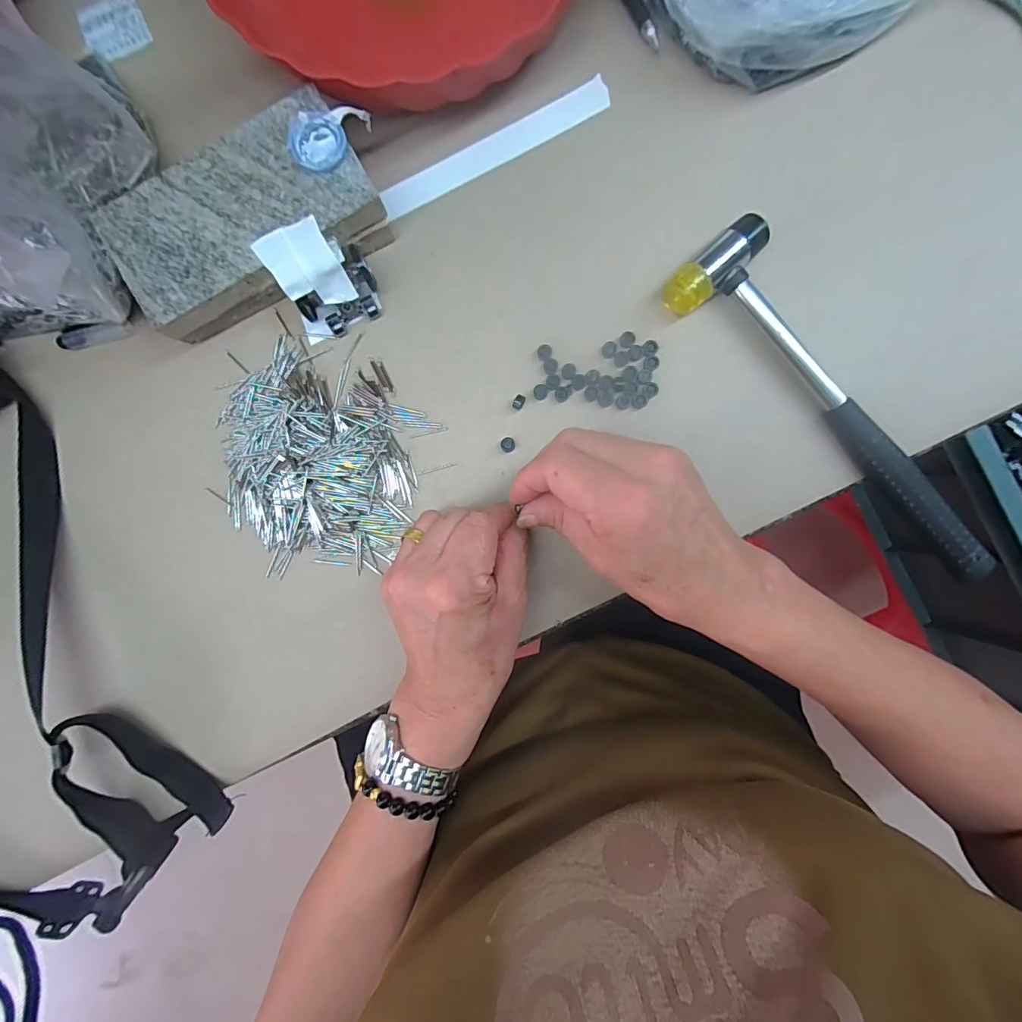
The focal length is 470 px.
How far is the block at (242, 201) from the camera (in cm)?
28.2
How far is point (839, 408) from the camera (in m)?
0.264
